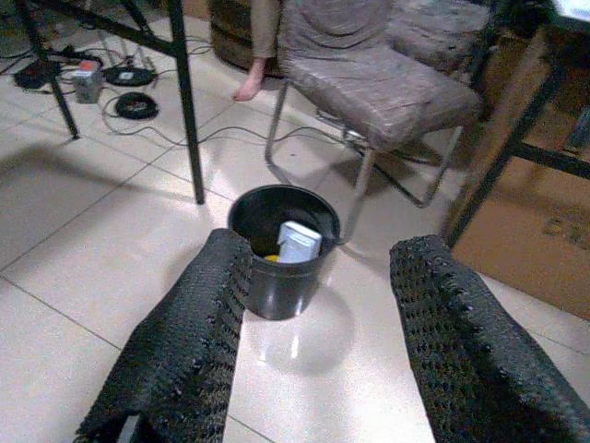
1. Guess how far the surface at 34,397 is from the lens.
76.7 centimeters
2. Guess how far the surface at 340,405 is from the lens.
81.3 centimeters
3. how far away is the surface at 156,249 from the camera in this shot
105.2 centimeters
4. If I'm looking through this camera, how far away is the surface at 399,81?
101.0 centimeters
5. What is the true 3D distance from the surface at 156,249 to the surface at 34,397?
42.2 centimeters
